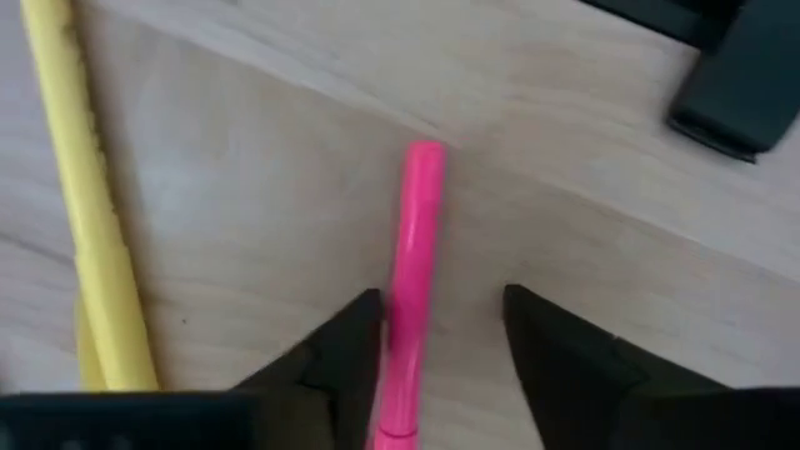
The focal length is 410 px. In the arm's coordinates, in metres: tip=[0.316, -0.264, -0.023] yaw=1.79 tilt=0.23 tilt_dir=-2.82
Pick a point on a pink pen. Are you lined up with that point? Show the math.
Pink pen: at (415, 251)
Where the gripper would land: (440, 300)
Offset right in the picture ≈ -0.006 m
Offset up in the picture ≈ 0.017 m
Picture right, in the arm's axes = (cos(yaw), sin(yaw)) = (cos(1.79), sin(1.79)) = (-0.217, 0.976)
Picture up, in the arm's axes = (-sin(yaw), cos(yaw)) = (-0.976, -0.217)
Move = offset right × picture right + offset up × picture up = -0.006 × (-0.217, 0.976) + 0.017 × (-0.976, -0.217) = (-0.015, -0.010) m
Target = tip + move = (0.316, -0.264) + (-0.015, -0.010) = (0.301, -0.274) m
Distance to move = √((-0.015)² + (-0.010)²) = 0.018 m
Lined up (within 0.02 m)? 0.018 < 0.02, so yes
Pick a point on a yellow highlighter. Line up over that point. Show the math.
Yellow highlighter: at (88, 213)
Where the gripper would land: (440, 300)
Offset right in the picture ≈ -0.076 m
Offset up in the picture ≈ 0.025 m
Picture right, in the arm's axes = (cos(yaw), sin(yaw)) = (cos(1.79), sin(1.79)) = (-0.217, 0.976)
Picture up, in the arm's axes = (-sin(yaw), cos(yaw)) = (-0.976, -0.217)
Move = offset right × picture right + offset up × picture up = -0.076 × (-0.217, 0.976) + 0.025 × (-0.976, -0.217) = (-0.008, -0.080) m
Target = tip + move = (0.316, -0.264) + (-0.008, -0.080) = (0.308, -0.344) m
Distance to move = √((-0.008)² + (-0.080)²) = 0.080 m
Lined up already (within 0.02 m)? 0.080 ≥ 0.02, so no
